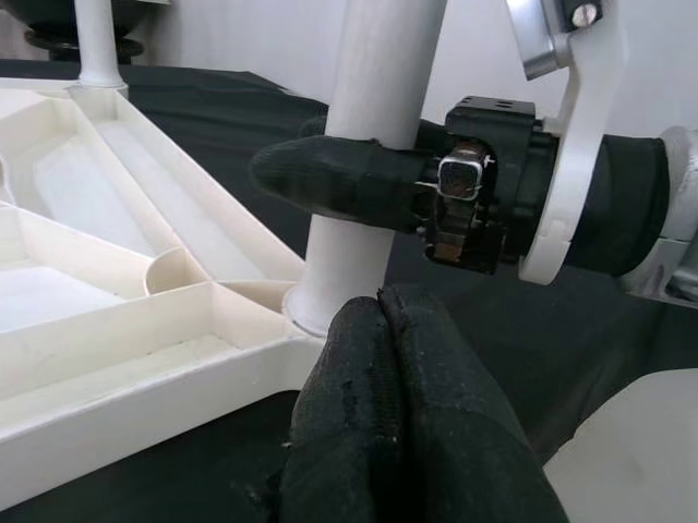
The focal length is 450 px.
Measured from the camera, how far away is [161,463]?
0.553ft

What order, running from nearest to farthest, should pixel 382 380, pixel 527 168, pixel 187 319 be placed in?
pixel 382 380, pixel 527 168, pixel 187 319

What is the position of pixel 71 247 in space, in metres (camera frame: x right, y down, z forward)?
(-0.157, -0.006, 0.245)

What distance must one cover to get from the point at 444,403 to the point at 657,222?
0.384 ft

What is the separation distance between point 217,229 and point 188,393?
0.587ft

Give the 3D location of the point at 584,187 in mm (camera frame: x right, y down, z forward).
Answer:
(69, -21, 132)

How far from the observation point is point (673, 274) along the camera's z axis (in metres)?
0.143

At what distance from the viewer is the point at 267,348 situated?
0.184m

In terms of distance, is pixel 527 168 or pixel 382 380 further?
pixel 527 168

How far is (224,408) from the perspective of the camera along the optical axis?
0.182 meters

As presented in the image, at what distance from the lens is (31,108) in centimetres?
40.4

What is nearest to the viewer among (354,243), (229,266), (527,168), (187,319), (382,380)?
(382,380)

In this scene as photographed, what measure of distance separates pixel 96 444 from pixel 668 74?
0.499 meters

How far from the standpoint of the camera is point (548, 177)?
0.138 meters

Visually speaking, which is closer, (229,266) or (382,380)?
(382,380)

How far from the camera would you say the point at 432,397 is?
0.062 m

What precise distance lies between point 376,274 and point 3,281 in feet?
0.676

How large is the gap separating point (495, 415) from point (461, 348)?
0.041 feet

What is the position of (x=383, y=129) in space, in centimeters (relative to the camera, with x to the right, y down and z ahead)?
(1.1, -4.5, 15.3)

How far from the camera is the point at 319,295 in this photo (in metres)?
0.196

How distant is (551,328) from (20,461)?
290 mm

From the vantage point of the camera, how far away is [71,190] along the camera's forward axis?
0.340 meters

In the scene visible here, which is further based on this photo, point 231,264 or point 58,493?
point 231,264
